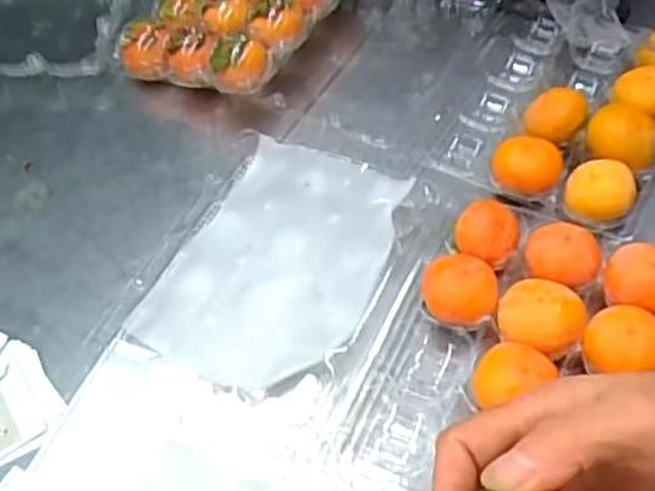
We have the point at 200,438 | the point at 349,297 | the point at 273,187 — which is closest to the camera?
the point at 200,438

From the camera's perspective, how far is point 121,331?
534 mm

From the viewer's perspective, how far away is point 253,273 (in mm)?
556

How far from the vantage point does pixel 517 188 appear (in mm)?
559

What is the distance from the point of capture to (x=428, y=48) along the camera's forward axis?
69.4 cm

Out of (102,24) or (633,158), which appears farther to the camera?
(102,24)

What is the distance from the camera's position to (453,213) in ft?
1.848

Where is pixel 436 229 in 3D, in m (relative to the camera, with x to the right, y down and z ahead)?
(0.079, -0.012, 0.557)

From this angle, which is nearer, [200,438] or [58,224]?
[200,438]

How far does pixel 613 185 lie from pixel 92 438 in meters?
0.386

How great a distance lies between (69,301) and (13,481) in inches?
5.24

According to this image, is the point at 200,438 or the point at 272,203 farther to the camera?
the point at 272,203

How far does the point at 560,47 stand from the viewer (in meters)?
0.660

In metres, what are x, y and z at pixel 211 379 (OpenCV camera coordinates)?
(-0.076, 0.088, 0.501)

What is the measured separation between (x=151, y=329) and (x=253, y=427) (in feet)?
0.349

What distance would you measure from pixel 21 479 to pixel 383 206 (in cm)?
30.2

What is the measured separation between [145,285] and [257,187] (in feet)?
0.378

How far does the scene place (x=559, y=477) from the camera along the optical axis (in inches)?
9.97

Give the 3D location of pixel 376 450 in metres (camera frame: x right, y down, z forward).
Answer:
(0.030, 0.125, 0.468)

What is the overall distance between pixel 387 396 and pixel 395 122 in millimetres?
247

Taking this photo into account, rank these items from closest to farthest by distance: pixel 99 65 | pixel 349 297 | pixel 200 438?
pixel 200 438 < pixel 349 297 < pixel 99 65

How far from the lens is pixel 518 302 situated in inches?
18.84

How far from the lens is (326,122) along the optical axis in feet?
2.072
